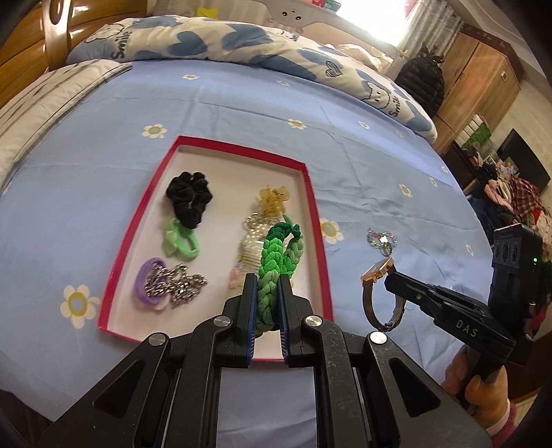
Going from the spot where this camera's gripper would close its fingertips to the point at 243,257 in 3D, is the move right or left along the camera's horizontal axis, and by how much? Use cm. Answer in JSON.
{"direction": "left", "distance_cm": 2.5}

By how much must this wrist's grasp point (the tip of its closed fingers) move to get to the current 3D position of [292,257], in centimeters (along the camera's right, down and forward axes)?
(1.7, -1.5, 0.9)

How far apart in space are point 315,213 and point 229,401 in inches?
9.38

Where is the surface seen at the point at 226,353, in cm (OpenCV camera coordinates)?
(-1.4, 4.5, 6.6)

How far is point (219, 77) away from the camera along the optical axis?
0.521 meters

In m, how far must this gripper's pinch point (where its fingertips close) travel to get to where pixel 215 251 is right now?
0.112

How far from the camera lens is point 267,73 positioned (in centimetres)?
65.6

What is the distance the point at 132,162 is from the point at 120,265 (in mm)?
173

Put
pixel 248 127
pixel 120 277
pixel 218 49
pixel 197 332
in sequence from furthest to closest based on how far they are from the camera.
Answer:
pixel 218 49
pixel 248 127
pixel 120 277
pixel 197 332

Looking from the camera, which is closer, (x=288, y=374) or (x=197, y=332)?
(x=197, y=332)

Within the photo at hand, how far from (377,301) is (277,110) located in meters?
0.471

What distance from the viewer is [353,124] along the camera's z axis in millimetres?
601

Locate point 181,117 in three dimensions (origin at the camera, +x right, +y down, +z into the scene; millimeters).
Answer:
(-165, -216, 355)

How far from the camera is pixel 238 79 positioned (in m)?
0.547

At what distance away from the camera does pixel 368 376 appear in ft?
0.181

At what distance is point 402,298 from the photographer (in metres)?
0.164

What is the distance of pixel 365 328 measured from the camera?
219 millimetres

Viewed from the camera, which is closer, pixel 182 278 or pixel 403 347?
pixel 182 278

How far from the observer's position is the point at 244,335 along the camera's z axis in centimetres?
7.4

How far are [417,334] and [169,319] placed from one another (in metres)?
0.330

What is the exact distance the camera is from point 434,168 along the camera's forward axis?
2.344 ft

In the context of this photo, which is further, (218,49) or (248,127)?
(218,49)

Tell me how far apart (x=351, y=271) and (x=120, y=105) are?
21.64 inches

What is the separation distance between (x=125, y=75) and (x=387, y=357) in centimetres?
79.0

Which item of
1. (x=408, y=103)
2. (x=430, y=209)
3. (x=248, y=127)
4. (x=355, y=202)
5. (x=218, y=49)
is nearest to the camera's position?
(x=355, y=202)

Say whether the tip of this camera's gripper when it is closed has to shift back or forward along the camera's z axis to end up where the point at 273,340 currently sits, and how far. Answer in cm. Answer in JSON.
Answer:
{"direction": "forward", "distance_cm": 5.6}

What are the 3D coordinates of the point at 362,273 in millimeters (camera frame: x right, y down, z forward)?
(133, 63, 272)
